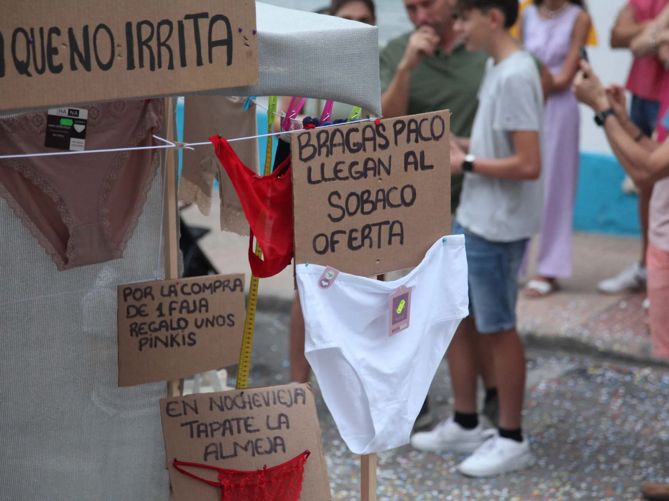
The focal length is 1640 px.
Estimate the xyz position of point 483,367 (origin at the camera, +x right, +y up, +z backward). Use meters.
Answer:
(0.72, -0.57, -7.91)

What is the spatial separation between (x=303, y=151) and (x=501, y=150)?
3176 millimetres

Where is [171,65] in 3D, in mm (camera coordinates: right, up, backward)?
(-350, 398, -3522)

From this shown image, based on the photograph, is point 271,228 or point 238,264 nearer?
point 271,228

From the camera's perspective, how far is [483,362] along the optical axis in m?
7.89

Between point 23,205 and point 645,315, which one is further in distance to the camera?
point 645,315

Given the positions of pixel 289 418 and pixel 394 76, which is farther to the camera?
pixel 394 76

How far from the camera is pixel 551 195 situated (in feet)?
36.7

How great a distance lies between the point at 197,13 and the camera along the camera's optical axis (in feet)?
11.6

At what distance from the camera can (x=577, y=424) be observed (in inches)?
321

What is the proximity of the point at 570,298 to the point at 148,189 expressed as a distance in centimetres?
636

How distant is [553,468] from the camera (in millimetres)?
7251

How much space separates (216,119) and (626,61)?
26.9 ft

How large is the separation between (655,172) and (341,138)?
226cm

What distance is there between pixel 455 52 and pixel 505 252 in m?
1.19

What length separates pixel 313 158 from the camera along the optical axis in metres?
3.86

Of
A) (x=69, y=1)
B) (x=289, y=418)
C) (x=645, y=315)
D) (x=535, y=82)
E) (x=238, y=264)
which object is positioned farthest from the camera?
(x=238, y=264)

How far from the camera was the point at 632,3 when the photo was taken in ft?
35.1

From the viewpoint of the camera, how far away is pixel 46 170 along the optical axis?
4826mm

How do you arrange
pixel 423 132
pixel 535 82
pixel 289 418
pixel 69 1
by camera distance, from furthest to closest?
1. pixel 535 82
2. pixel 289 418
3. pixel 423 132
4. pixel 69 1

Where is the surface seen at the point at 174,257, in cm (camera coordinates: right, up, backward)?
(-53, -2, -539)

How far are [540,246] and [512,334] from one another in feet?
14.2
